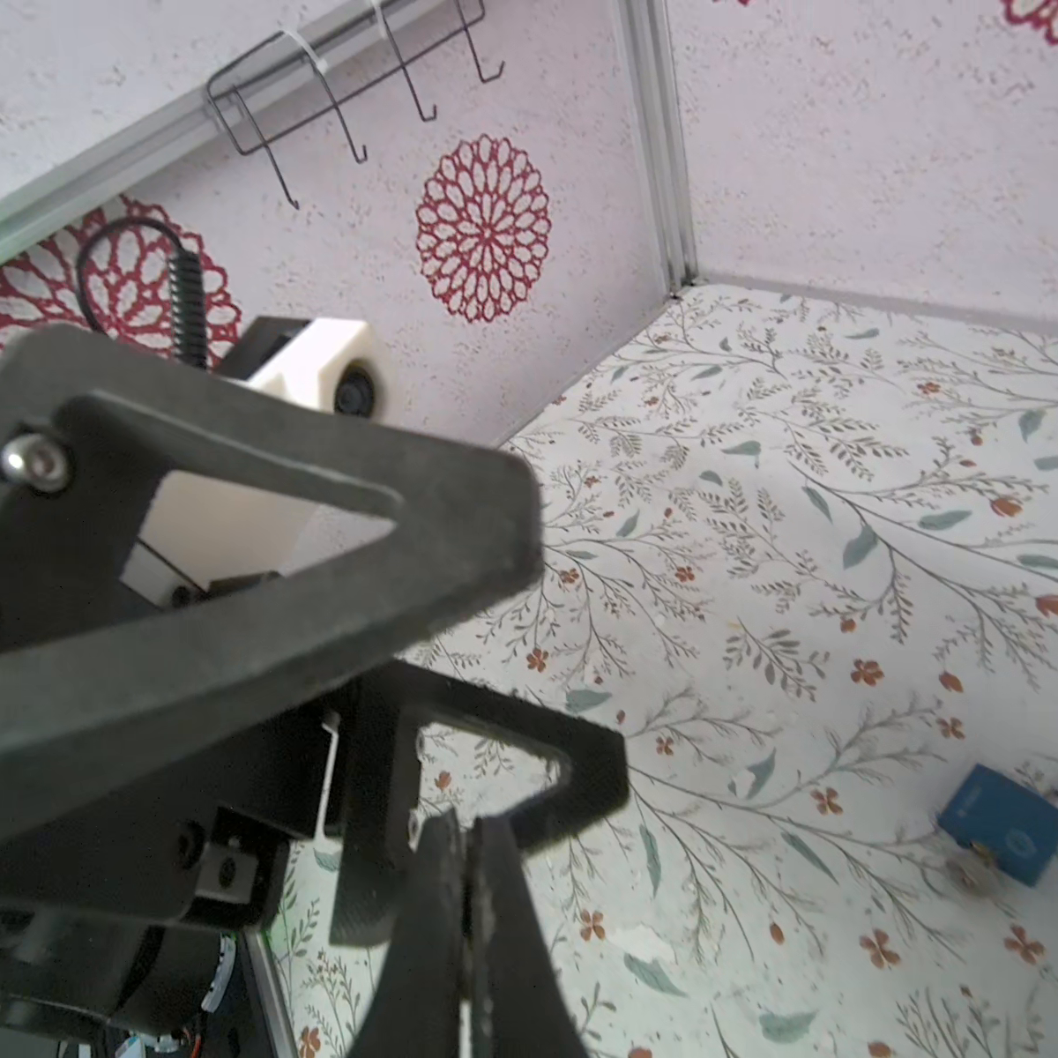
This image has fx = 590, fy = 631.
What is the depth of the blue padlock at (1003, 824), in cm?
27.3
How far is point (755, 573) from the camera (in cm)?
42.5
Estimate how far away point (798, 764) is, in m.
0.333
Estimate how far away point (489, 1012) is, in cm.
6.0
